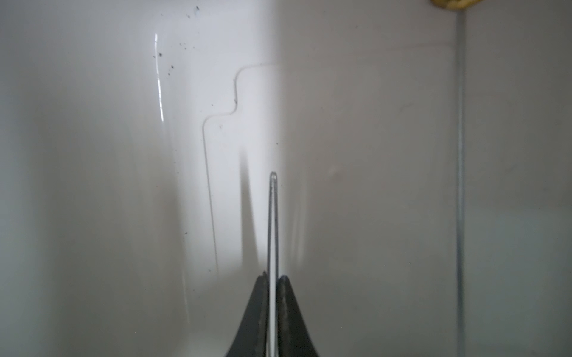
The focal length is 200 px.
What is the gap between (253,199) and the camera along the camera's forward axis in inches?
4.26

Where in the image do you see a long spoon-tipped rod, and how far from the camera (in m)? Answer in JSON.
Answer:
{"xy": [460, 185], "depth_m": 0.088}

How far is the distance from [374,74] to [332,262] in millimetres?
87

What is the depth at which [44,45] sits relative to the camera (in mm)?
115

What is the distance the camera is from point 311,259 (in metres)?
0.107

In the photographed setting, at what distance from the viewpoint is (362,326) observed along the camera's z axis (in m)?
0.108

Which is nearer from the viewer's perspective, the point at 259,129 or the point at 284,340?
the point at 284,340

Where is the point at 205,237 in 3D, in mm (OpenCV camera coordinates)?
(-40, 36, 117)

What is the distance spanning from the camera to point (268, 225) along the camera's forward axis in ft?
0.357

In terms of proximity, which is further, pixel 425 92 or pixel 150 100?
pixel 150 100

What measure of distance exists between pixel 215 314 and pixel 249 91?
0.126 meters

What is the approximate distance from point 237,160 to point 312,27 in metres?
0.068

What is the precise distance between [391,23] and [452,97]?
38 millimetres

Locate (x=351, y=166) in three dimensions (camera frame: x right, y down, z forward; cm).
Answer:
(3.7, -0.3, 9.5)

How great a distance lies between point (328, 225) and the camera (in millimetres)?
102

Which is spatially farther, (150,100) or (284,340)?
(150,100)

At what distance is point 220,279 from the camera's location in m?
0.121

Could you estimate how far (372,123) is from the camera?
0.297 ft
